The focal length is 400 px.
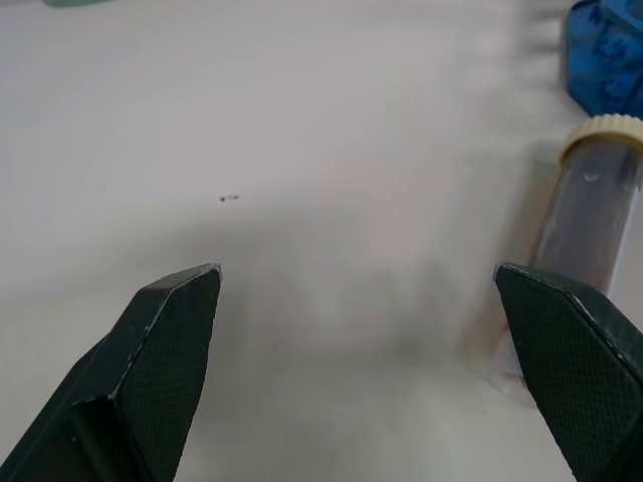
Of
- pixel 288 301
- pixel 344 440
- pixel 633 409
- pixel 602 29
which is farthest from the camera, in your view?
pixel 602 29

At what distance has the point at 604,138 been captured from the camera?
0.158 meters

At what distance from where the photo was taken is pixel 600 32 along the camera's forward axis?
19.9 centimetres

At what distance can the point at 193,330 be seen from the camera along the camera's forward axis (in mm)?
82

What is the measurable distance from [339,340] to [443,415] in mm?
42

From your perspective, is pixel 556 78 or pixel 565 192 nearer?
pixel 565 192

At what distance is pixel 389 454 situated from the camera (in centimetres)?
11.9

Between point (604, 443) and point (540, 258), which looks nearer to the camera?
point (604, 443)

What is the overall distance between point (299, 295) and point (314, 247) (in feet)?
0.078

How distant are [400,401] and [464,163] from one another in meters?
0.117

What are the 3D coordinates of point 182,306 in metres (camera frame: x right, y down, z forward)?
(-0.027, 0.013, 0.077)

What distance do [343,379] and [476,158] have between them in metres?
0.124

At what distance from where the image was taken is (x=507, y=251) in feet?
0.522

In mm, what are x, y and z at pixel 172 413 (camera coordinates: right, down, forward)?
(-27, 31, 70)

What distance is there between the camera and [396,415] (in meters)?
0.126

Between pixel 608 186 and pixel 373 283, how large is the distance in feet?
0.312

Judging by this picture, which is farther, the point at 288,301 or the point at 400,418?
the point at 288,301

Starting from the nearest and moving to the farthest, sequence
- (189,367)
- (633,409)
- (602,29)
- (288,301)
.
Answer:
(633,409)
(189,367)
(288,301)
(602,29)

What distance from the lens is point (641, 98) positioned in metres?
0.183

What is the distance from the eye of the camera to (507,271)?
0.311ft

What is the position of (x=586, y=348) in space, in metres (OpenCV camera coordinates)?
(0.045, 0.018, 0.067)

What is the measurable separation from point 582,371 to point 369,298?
9.0 cm

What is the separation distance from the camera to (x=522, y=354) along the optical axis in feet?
0.291
